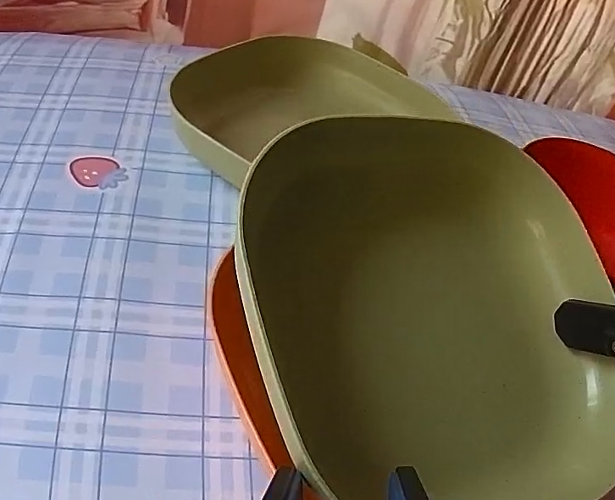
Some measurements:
Input: Between the orange plate at column 235, row 370 and the spot at pixel column 394, row 32, how much farther out is the latter? A rough figure will do. Don't use digits.
Output: Thirty-two centimetres
Input: Measure the spot at pixel column 560, row 5 to the spot at pixel column 315, row 252, straight line. A rough figure will do. Don't use digits.
Output: Forty-three centimetres
Input: Give the pixel coordinates of a large green plate.
Output: column 422, row 311
Input: what depth is the spot at pixel column 47, row 85 at
A rough figure will do. Don't use digits.
Output: Thirty-five centimetres
